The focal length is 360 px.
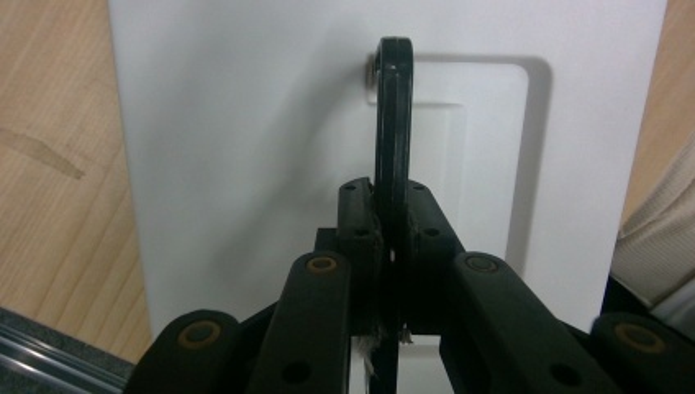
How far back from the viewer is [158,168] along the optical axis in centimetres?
16.5

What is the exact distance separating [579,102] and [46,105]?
248 millimetres

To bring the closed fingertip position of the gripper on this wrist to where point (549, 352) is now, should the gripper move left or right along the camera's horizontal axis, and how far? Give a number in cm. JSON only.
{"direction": "right", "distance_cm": 1.9}

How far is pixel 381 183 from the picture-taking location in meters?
0.09

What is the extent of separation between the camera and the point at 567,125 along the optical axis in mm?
170

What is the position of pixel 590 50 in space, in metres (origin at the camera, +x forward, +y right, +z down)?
(0.162, 0.113, -0.068)

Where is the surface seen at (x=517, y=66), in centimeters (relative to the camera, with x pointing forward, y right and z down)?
(16.3, 7.9, -6.0)

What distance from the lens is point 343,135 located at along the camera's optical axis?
0.17m

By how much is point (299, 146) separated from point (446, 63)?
0.08 meters

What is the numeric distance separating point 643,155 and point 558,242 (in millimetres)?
72

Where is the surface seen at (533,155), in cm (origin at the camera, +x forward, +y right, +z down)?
(17.2, 9.2, -2.0)

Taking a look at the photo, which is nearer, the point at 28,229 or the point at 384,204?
the point at 384,204

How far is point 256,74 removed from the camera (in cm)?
15.7

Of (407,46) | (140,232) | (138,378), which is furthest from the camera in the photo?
(140,232)

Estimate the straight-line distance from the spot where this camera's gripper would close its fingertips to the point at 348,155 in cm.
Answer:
6.2

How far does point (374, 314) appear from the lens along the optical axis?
0.08 m

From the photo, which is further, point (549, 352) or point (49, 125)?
point (49, 125)

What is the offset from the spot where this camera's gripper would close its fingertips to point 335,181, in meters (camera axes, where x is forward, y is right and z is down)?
(0.058, -0.016, -0.014)

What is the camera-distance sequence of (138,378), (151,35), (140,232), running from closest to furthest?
(138,378) → (151,35) → (140,232)

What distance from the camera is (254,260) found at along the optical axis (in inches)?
6.97

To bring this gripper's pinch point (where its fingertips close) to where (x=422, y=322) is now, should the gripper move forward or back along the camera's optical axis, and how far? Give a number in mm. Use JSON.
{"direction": "back", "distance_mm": 31}

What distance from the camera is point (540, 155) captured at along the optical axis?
0.17 metres

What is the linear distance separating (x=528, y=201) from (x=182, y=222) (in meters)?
0.17

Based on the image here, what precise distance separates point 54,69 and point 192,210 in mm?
87

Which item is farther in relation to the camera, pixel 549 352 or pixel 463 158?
pixel 463 158

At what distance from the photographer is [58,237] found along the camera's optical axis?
0.17 metres

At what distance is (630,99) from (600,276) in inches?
3.60
